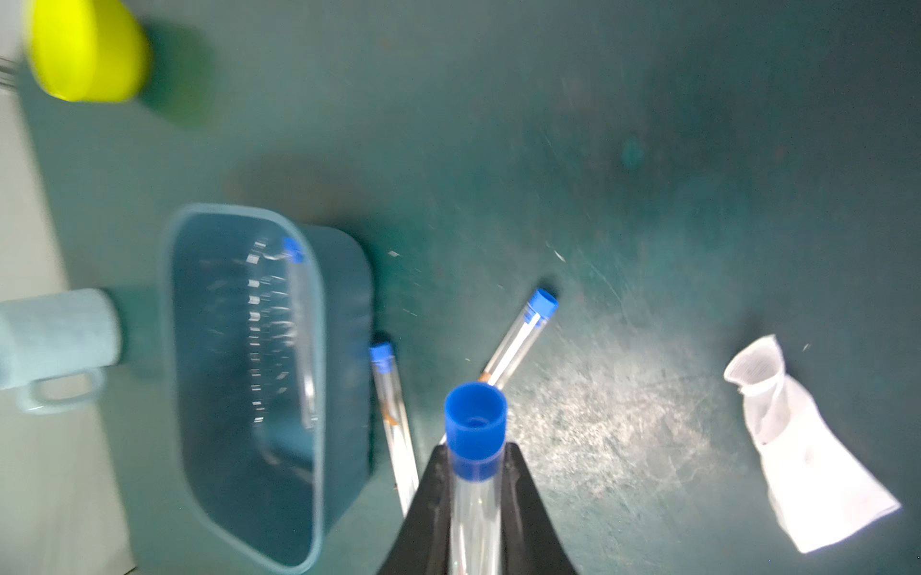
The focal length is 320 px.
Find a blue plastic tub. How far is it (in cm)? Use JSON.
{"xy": [266, 284], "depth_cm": 30.4}
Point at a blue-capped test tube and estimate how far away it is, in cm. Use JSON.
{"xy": [382, 352], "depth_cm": 25.1}
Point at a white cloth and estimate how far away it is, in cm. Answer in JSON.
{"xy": [826, 496], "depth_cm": 15.0}
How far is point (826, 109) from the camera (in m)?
0.15
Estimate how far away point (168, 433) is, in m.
0.41
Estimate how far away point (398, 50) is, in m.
0.23
